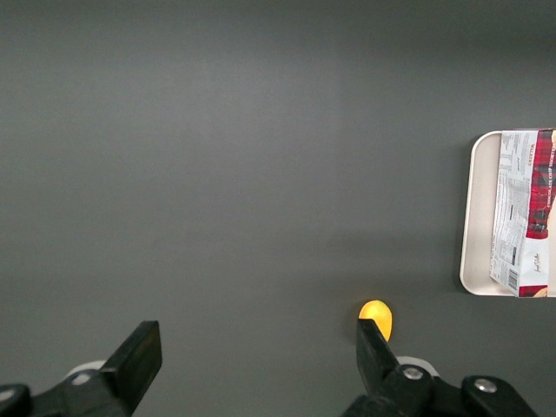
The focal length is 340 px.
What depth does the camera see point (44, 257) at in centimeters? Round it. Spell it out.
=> Sixty centimetres.
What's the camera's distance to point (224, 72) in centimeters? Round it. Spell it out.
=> Fifty-three centimetres.
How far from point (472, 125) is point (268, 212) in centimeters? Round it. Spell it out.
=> Thirty-five centimetres.
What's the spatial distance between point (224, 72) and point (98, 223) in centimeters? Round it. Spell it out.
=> Thirty-four centimetres.
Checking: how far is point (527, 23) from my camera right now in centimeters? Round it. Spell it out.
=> Forty-nine centimetres.
